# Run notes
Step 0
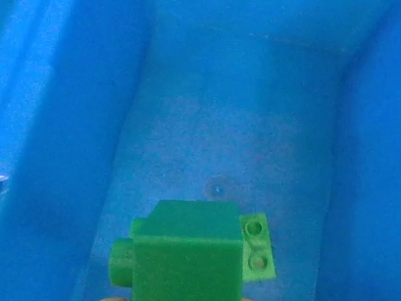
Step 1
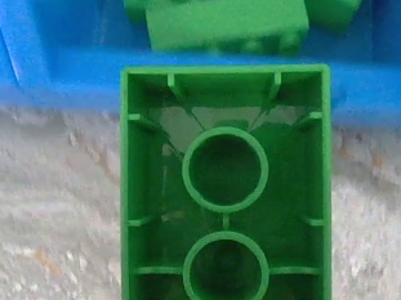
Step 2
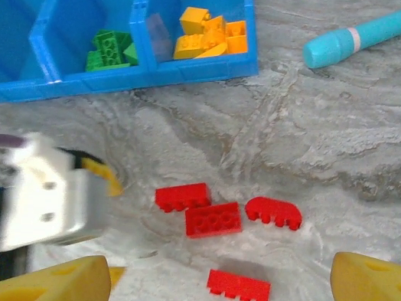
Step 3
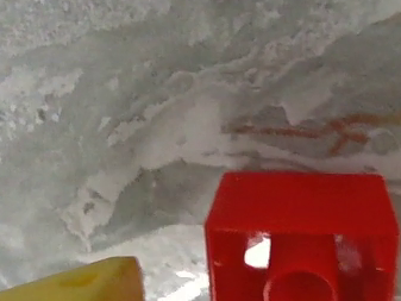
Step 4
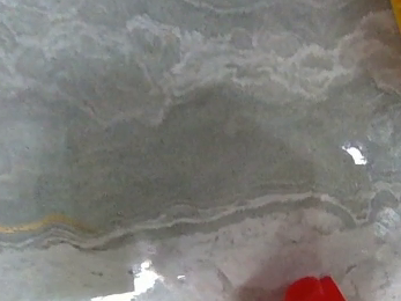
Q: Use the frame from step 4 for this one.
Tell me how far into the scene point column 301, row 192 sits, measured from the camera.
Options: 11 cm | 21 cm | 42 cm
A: 11 cm
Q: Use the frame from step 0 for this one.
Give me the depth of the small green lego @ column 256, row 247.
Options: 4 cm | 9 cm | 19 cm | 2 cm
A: 19 cm
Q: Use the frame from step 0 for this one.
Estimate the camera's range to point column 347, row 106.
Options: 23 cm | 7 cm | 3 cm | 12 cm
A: 23 cm
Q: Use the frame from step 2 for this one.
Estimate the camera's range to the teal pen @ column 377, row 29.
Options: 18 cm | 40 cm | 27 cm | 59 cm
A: 40 cm
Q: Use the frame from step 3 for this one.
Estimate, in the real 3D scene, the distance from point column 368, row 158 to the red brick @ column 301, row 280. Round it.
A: 3 cm
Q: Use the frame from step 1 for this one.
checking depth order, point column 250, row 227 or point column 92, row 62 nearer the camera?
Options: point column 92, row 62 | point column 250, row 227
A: point column 250, row 227
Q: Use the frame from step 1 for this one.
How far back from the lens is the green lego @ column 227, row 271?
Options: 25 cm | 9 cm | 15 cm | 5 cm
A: 9 cm
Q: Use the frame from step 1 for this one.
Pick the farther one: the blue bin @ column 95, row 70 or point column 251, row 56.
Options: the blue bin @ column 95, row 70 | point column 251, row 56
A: point column 251, row 56
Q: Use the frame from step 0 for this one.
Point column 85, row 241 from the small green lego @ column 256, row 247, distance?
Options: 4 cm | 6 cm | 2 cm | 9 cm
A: 9 cm
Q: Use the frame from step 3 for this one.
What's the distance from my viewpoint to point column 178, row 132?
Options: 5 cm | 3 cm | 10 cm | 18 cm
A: 10 cm
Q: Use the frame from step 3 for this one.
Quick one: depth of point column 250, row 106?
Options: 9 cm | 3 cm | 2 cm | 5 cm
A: 9 cm
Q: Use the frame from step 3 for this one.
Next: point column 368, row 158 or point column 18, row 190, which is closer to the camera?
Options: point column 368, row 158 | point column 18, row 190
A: point column 368, row 158
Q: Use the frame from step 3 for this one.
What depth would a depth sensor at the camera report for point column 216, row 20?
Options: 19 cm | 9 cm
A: 9 cm
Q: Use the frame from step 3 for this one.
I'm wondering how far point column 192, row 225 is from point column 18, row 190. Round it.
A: 4 cm
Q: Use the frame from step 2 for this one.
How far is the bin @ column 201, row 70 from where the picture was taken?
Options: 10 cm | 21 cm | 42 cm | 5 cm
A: 42 cm
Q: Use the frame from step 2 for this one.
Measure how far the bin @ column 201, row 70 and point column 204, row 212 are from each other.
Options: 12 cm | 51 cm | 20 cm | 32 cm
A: 20 cm
